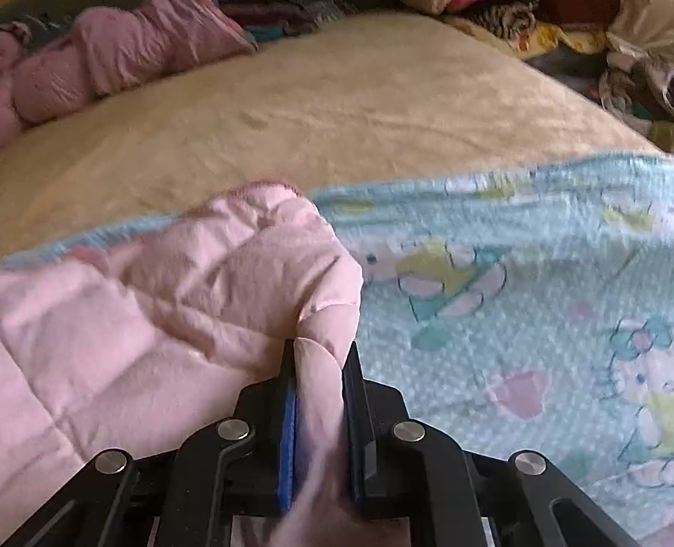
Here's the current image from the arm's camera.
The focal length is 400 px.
Measured from the camera, point (26, 2) is 111.3 cm away.
The estimated distance from point (544, 249) to the pink quilt at (65, 347) is 27.9 cm.
Point (265, 24) is at a depth of 98.9 cm.
Of the pink quilt at (65, 347) and point (572, 202), the one sitting further away is point (572, 202).
Between point (502, 375) and point (544, 249), the lens is nearest to point (502, 375).
In camera coordinates, point (126, 464) has a depth of 6.2 cm.
